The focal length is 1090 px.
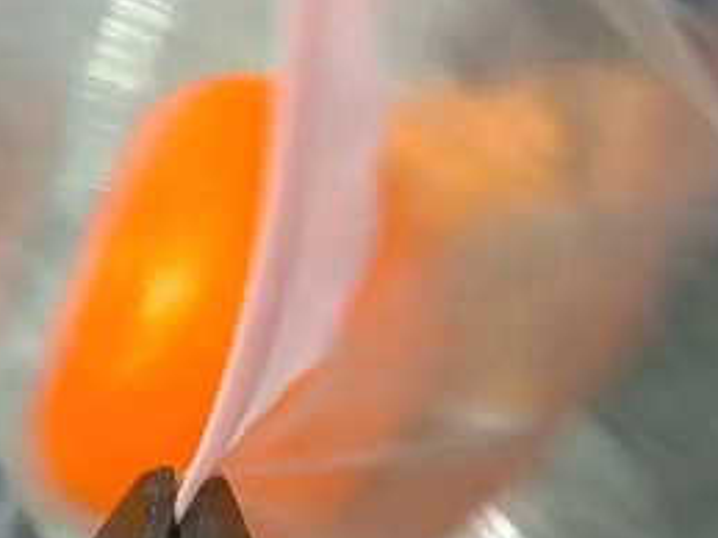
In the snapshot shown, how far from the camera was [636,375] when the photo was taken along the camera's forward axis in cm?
35.4

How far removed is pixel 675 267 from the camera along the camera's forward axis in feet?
1.169

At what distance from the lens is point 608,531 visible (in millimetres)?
345

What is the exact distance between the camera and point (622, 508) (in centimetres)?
34.5

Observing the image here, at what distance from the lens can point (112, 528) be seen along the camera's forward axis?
0.115 meters

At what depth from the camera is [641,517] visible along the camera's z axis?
1.119 ft
